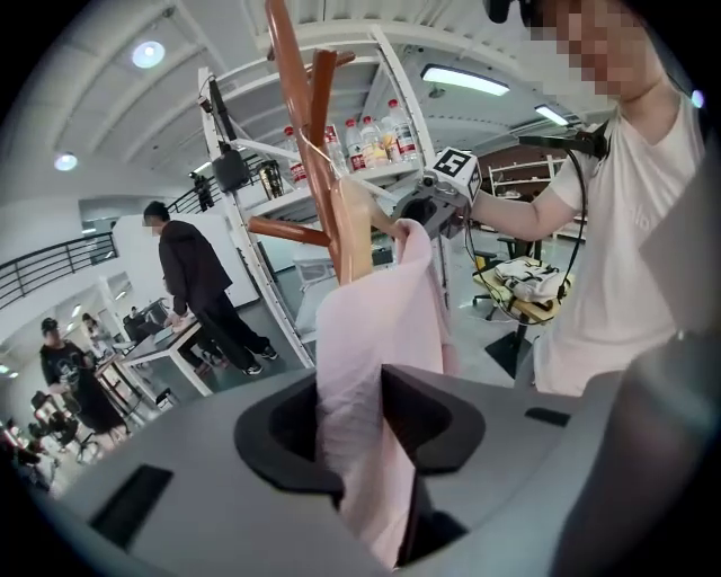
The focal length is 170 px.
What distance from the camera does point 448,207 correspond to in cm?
25.0

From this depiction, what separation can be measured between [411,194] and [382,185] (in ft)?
1.25

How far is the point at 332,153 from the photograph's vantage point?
1.424 ft

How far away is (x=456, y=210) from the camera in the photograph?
9.80 inches

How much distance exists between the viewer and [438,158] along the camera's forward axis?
24.6cm

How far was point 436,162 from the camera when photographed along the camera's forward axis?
24.9cm

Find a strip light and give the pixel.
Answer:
[464,80]

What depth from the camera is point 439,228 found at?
0.850 feet

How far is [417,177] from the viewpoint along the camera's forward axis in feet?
1.60

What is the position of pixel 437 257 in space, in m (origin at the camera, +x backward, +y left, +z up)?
(-0.563, -0.276, 0.105)

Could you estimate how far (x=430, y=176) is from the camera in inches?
10.04

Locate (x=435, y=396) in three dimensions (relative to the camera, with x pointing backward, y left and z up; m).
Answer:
(-0.062, -0.033, -0.047)
